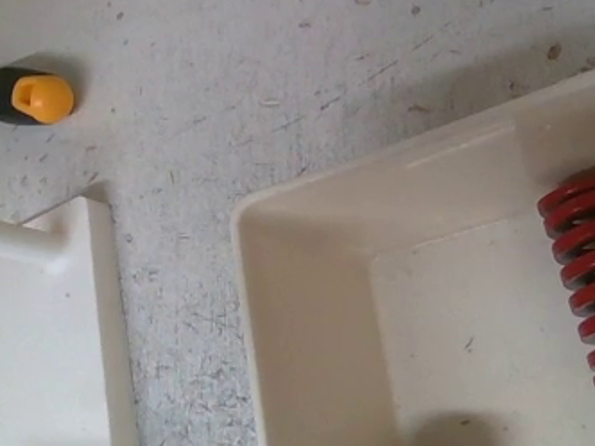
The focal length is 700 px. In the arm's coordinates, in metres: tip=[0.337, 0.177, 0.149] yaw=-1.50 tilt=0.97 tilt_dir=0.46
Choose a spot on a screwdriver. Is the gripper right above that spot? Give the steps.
Screwdriver: at (13, 95)
Spot straight below the gripper: (508, 387)
Offset right in the image ≈ -0.202 m
Offset up in the image ≈ 0.131 m
Image right, in the arm's axes = (cos(yaw), sin(yaw)) = (cos(-1.50), sin(-1.50)) = (0.071, -0.997)
Image up, in the arm's axes = (-sin(yaw), cos(yaw)) = (0.997, 0.071)
Move = offset right · image right + offset up · image up = -0.202 · (0.071, -0.997) + 0.131 · (0.997, 0.071) = (0.116, 0.211) m
Goal = tip + move = (0.337, 0.177) + (0.116, 0.211) = (0.453, 0.388) m
Length of the move = √(0.116² + 0.211²) = 0.241 m
Lined up (within 0.02 m)? 0.241 ≥ 0.02, so no
